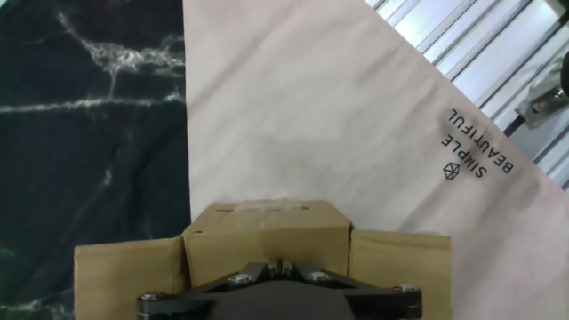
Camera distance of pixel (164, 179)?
15.2 inches, roughly.
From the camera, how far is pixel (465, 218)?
About 15.7 inches from the camera.
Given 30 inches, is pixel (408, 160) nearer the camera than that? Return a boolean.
true
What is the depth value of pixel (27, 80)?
14.9 inches, roughly.
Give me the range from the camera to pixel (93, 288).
Looks like 8.8 inches.
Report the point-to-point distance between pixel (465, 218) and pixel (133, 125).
Around 13.2 inches.
